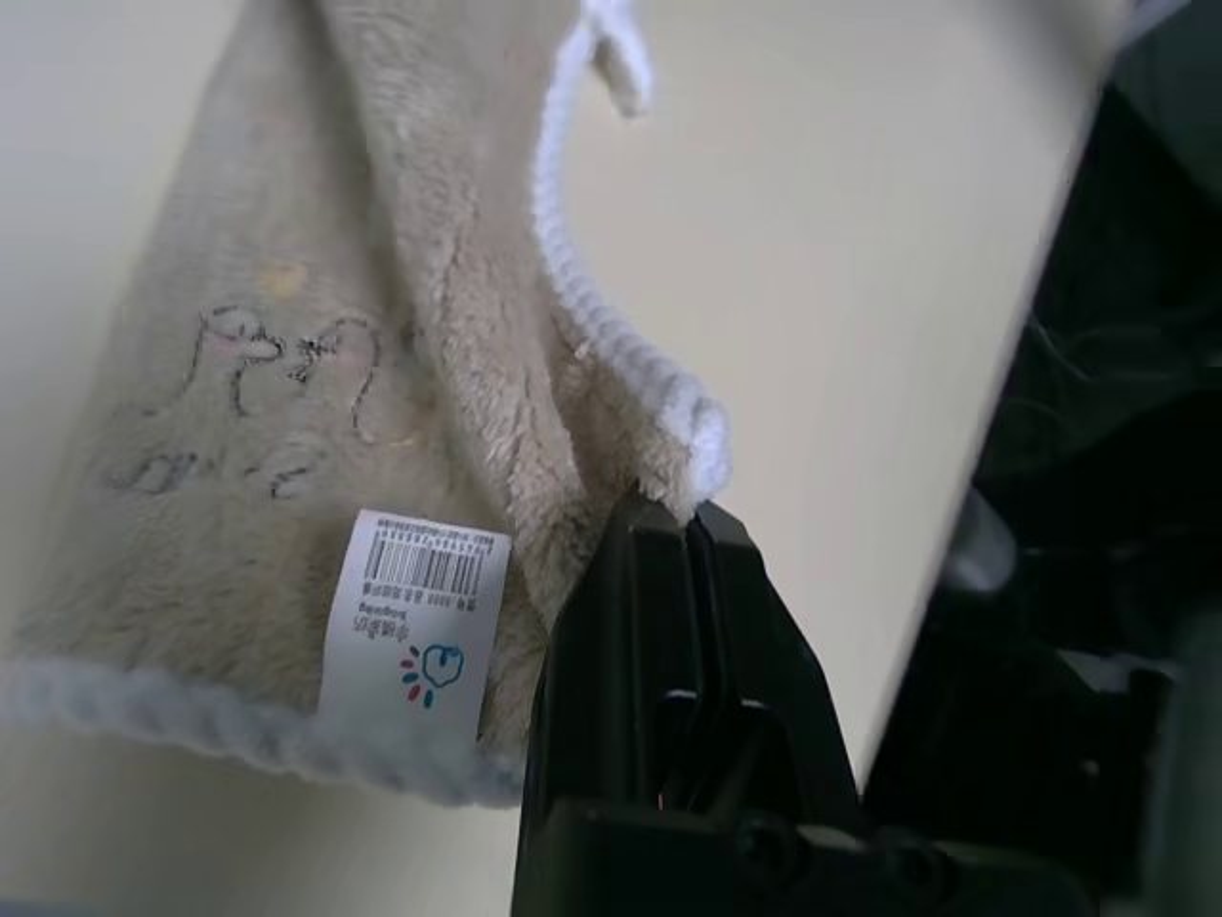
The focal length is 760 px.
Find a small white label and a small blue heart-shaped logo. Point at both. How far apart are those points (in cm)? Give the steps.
Small white label: at (415, 602), depth: about 13.9 cm
Small blue heart-shaped logo: at (432, 671), depth: about 13.9 cm
Difference in the image plane: about 1.3 cm
Depth difference = 13.9 - 13.9 = 0.0 cm
Distance = sqrt(difference in the image plane^2 + depth difference^2) = sqrt(1.3^2 + 0.0^2) = 1.3 cm
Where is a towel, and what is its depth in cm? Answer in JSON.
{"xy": [327, 325], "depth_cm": 18.1}
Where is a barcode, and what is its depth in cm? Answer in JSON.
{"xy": [432, 570], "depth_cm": 14.0}
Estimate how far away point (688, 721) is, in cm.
9.4
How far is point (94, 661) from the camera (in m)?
0.153
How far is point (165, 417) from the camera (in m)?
0.171
